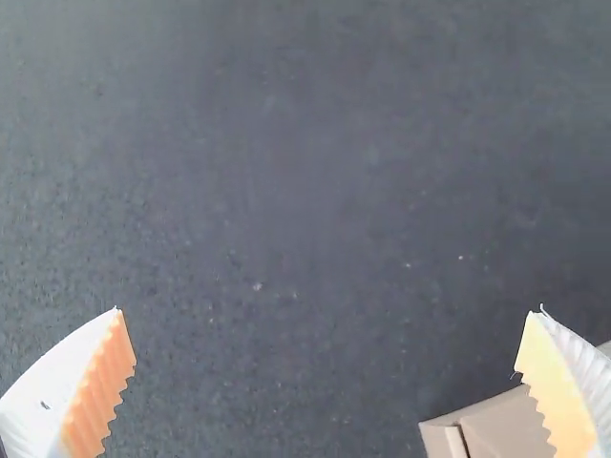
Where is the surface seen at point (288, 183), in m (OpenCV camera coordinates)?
(-0.027, -0.037, 0.352)

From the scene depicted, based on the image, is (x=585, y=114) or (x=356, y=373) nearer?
(x=356, y=373)

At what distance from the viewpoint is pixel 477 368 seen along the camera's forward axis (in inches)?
12.12

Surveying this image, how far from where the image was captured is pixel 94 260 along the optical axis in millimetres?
333

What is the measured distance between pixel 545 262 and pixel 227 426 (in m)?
0.23

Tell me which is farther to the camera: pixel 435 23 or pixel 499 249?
pixel 435 23

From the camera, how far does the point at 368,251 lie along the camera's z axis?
0.34 metres

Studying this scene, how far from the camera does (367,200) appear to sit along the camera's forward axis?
347mm

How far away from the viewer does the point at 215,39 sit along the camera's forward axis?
1.313ft

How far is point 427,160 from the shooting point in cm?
35.8

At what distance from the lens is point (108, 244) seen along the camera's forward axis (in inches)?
13.29

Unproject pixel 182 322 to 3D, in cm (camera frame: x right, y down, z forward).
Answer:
(-9.3, 5.3, 31.9)

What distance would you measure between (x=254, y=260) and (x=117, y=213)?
0.351ft

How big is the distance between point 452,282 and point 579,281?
0.308 ft

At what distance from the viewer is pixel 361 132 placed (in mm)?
366

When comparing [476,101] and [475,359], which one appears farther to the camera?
[476,101]

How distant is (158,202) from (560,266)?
28.1 centimetres

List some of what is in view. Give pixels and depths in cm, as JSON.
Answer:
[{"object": "cardboard", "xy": [478, 434], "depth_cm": 20.8}]
